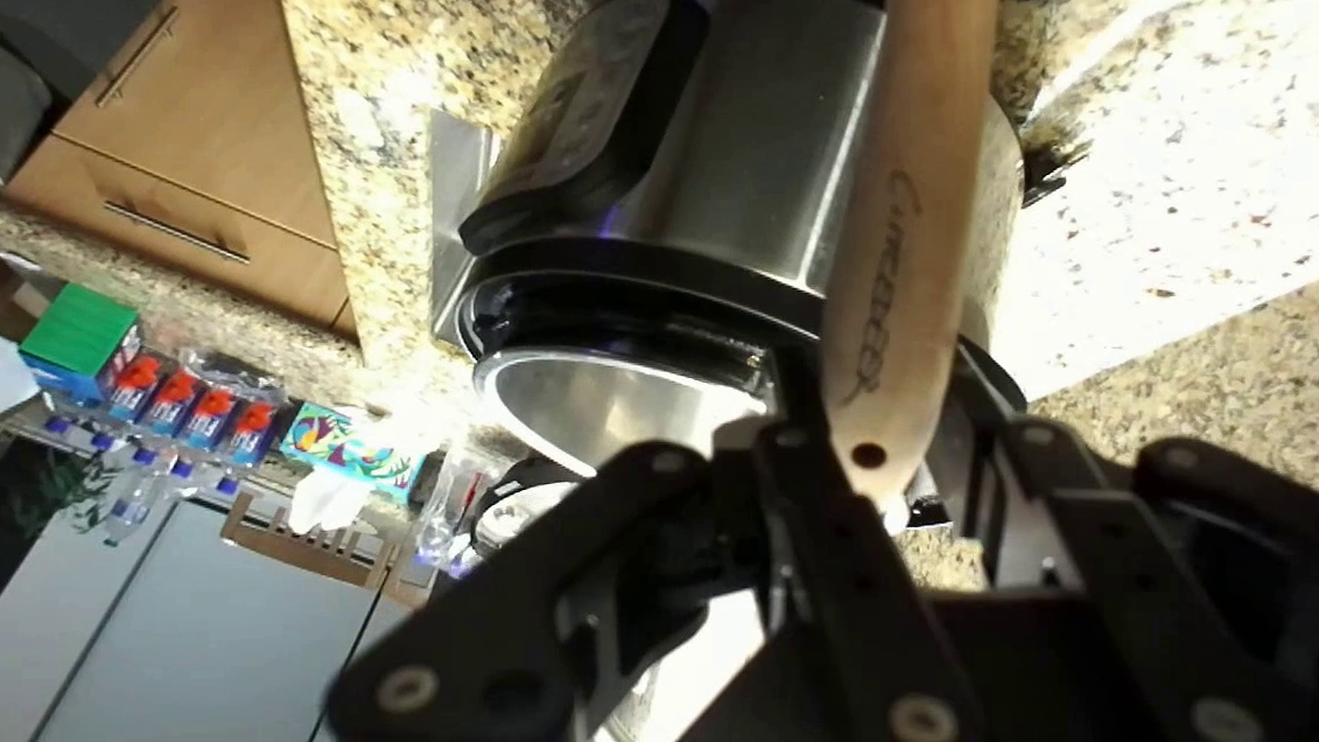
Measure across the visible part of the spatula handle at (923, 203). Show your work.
Real size ≈ 2.1 cm
Opposite edges: (851, 194), (972, 210)
Size in pixels = sqrt((972 - 851)^2 + (210 - 194)^2) = 122 px
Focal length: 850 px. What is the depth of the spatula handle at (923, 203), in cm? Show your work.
Depth = focal length * real size / size in pixels = 850 * 2.1 / 122 = 14.6 cm
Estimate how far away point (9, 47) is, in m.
2.505
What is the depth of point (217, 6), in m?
1.365
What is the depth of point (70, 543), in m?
4.532
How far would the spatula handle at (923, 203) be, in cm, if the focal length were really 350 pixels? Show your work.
Depth = focal length * real size / size in pixels = 350 * 2.1 / 122 = 6.0 cm
